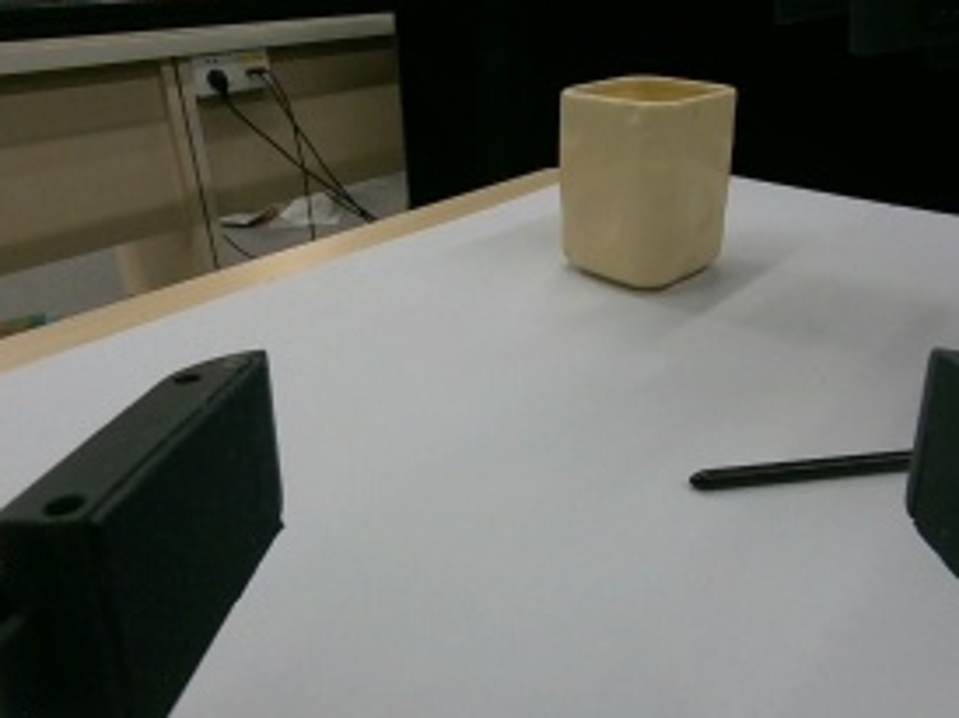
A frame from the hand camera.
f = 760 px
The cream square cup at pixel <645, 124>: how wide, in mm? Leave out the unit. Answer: 95
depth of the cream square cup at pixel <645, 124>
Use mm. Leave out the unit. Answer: 403
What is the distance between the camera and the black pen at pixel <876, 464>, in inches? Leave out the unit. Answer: 11.5
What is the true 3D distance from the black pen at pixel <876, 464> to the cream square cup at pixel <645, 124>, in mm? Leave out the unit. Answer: 209
